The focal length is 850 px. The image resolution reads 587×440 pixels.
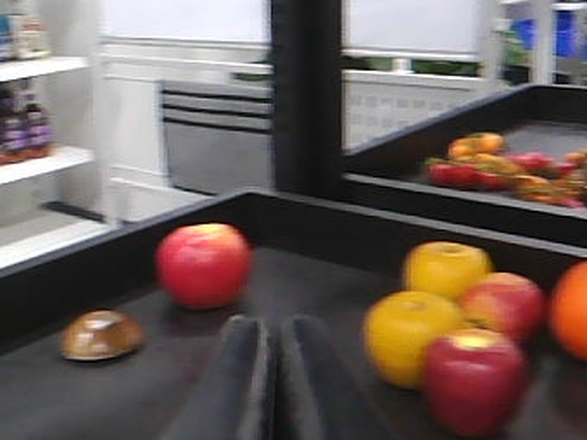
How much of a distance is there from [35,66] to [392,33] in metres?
1.305

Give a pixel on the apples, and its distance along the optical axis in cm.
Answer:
[206, 263], 86.1 cm

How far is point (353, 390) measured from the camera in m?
0.097

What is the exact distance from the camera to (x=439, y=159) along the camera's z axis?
1362 millimetres

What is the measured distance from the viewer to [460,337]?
0.669 m

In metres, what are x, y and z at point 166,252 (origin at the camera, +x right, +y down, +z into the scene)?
(-0.130, 0.034, 0.874)

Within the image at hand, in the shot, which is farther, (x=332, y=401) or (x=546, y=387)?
(x=546, y=387)

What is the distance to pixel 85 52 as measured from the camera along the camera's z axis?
9.284ft

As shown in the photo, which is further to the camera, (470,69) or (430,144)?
(470,69)

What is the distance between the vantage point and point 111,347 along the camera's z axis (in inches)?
31.54

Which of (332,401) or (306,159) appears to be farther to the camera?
(306,159)

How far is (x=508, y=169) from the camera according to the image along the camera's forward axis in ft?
4.175

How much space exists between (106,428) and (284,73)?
504 mm

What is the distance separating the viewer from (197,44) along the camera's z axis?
2.106m

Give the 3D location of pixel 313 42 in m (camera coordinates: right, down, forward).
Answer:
(0.023, -0.215, 1.025)

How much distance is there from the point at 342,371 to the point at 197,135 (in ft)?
6.863

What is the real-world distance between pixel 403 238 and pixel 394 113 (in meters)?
0.888

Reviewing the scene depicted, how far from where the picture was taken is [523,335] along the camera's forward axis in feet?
2.527
